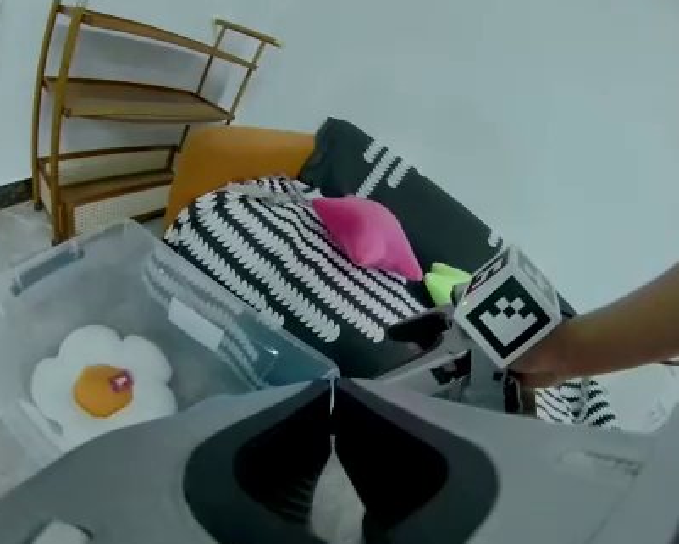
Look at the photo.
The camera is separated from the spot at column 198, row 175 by 54.3 cm.
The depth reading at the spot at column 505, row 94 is 74.0 cm.
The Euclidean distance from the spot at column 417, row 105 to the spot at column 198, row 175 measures 85.0 cm.
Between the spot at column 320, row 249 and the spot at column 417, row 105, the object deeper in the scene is the spot at column 417, row 105.
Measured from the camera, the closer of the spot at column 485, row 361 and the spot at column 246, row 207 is the spot at column 485, row 361.
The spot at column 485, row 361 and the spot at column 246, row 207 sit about 60.0 cm from each other.
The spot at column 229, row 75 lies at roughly 96.8 cm from the camera.
